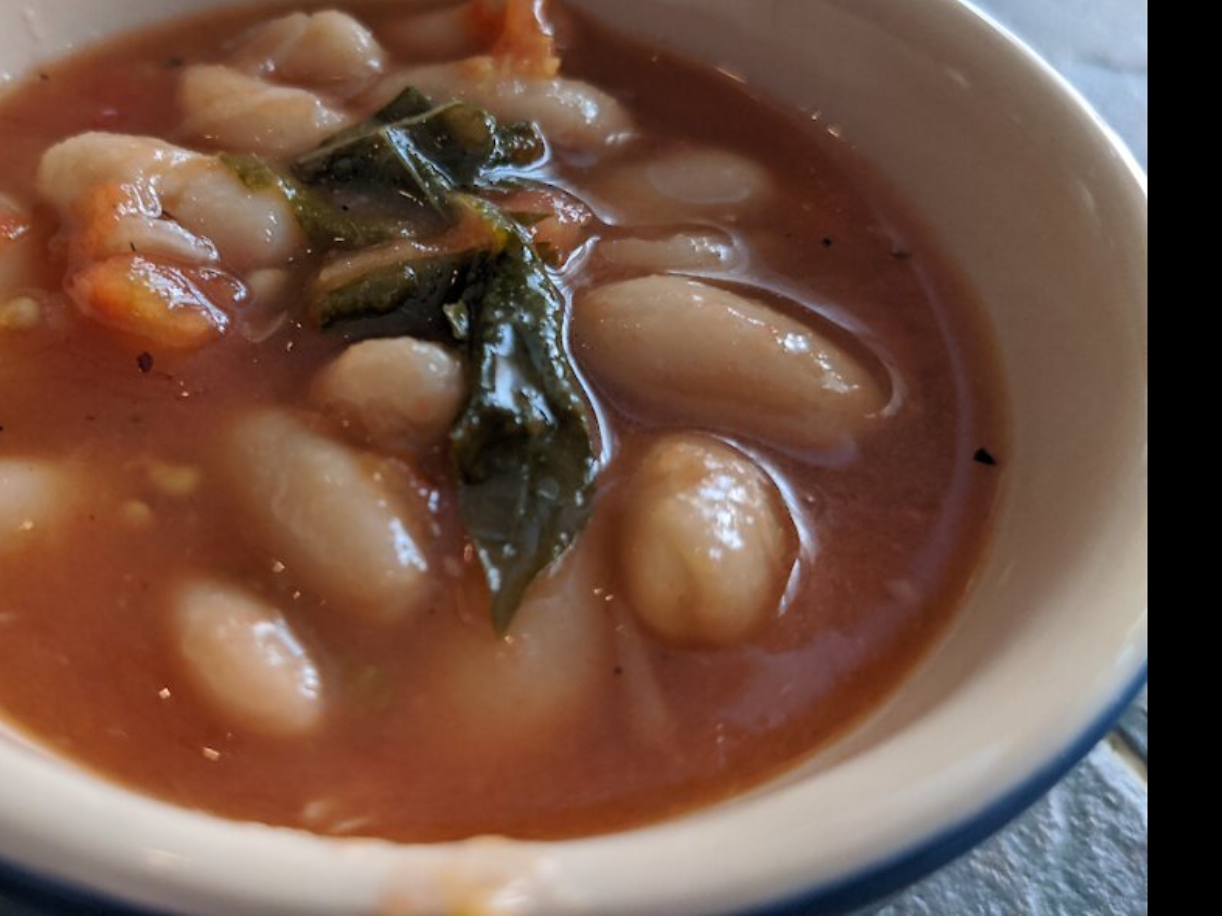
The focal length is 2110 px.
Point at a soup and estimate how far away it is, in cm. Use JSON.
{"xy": [410, 415], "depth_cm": 16.3}
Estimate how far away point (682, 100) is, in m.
0.20
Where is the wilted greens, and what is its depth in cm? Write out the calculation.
Position in the image: (463, 308)
Opposite edges: (379, 114), (558, 555)
Span in pixels = √((558 - 379)² + (555 - 114)²) = 476 px
Physical span ≈ 3.9 cm
Depth = focal length × physical span / span in pixels = 2110 × 3.9 / 476 = 17.3 cm
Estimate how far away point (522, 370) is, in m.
0.17
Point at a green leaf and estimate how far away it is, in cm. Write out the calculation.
Position in the image: (522, 426)
Opposite edges: (510, 624), (514, 222)
Span in pixels = √((514 - 510)² + (624 - 222)²) = 402 px
Physical span ≈ 3.1 cm
Depth = focal length × physical span / span in pixels = 2110 × 3.1 / 402 = 16.3 cm
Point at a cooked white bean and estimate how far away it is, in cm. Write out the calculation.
Position in the image: (725, 364)
Opposite edges: (578, 315), (879, 407)
Span in pixels = √((879 - 578)² + (407 - 315)²) = 315 px
Physical span ≈ 2.5 cm
Depth = focal length × physical span / span in pixels = 2110 × 2.5 / 315 = 16.7 cm
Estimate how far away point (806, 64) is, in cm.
19.8
